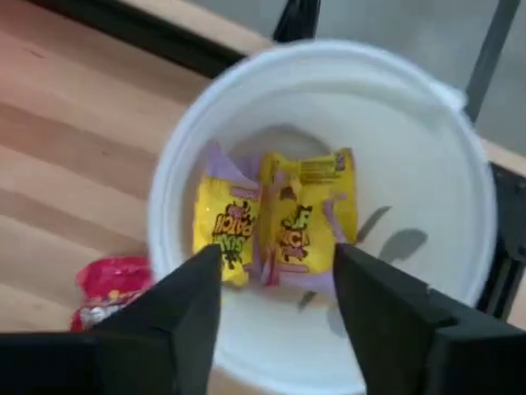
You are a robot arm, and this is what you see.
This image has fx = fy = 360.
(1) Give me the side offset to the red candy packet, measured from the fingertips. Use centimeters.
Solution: 10.1 to the left
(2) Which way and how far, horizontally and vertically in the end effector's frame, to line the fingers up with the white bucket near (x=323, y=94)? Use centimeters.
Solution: 2.8 to the right and 4.1 up
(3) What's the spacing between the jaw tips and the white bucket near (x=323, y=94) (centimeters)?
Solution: 10.9
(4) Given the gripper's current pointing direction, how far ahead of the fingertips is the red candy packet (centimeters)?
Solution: 10.7
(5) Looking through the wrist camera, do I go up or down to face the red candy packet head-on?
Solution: down
